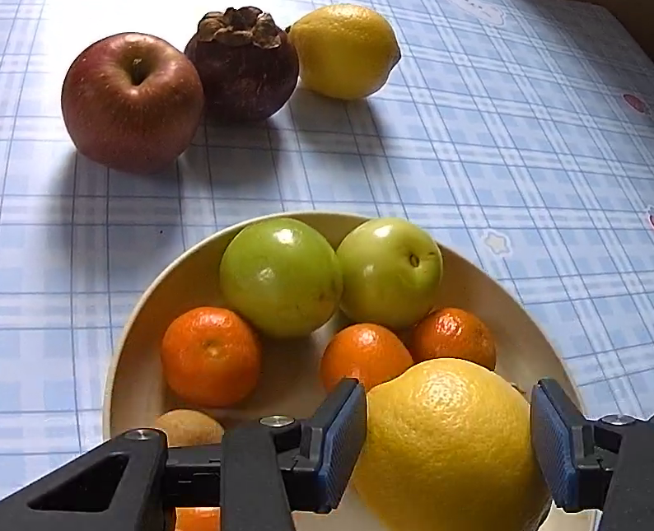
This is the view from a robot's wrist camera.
Q1. Find the depth of the large yellow citrus fruit at (455, 461). [centimeters] Return JSON.
A1. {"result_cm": 13.6}

Q2. Check which of the surface at (551, 17) and the lemon at (348, 51) is farther from the camera. Return JSON.
A2. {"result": "surface at (551, 17)"}

Q3. How far off is the kiwi at (187, 426) from whoever took this picture in centimeters? Return JSON.
A3. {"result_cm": 19.2}

Q4. Report the depth value at the dark mangosteen at (242, 63). [centimeters] Return JSON.
A4. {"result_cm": 28.0}

Q5. how much farther is the surface at (114, 151) compared to the surface at (125, 406)
[centimeters] Return JSON.
A5. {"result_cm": 5.1}

Q6. What's the distance from my viewpoint to the red apple at (133, 100) in centimeters? Return JSON.
A6. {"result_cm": 23.6}

